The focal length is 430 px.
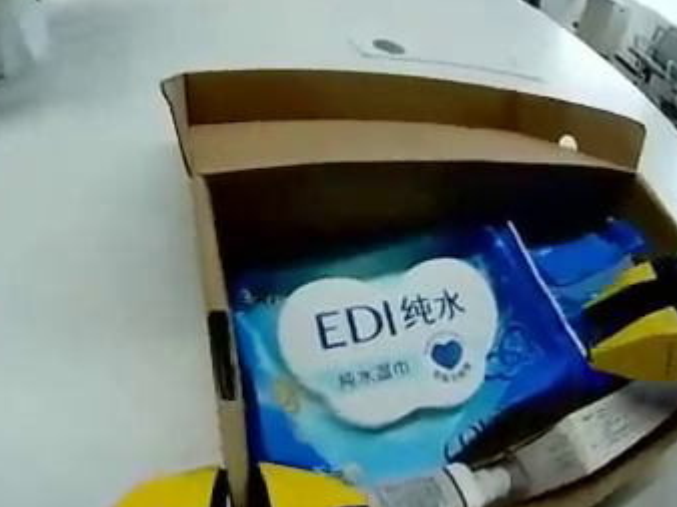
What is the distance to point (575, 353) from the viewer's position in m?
0.185

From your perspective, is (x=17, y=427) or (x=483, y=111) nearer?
(x=17, y=427)

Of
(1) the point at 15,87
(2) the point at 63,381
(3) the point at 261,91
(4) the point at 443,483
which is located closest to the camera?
(4) the point at 443,483

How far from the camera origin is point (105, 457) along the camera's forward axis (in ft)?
0.524

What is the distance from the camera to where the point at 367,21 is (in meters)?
0.545

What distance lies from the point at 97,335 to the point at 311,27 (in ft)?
1.526

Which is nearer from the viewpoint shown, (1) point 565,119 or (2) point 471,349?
(2) point 471,349

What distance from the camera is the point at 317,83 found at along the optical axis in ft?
0.989

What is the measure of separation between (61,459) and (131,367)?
0.202 feet

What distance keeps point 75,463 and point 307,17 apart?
0.571m

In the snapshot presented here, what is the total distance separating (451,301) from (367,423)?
0.073 m

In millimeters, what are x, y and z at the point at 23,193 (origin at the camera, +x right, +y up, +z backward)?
(-229, 50, -248)

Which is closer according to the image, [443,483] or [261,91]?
[443,483]

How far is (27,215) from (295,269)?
20.0 centimetres

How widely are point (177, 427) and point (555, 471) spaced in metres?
0.176

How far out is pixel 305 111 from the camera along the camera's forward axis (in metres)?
0.309

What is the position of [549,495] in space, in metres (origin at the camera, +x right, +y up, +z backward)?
(0.103, -0.104, -0.152)

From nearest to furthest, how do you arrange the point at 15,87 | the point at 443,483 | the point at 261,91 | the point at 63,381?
the point at 443,483 → the point at 63,381 → the point at 261,91 → the point at 15,87

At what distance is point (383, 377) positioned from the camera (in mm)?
184

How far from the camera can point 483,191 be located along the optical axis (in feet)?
0.699

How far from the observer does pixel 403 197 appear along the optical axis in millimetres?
201

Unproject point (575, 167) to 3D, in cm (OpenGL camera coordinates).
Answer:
(14.6, 5.2, -22.4)

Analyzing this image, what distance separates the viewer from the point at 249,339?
0.178 meters
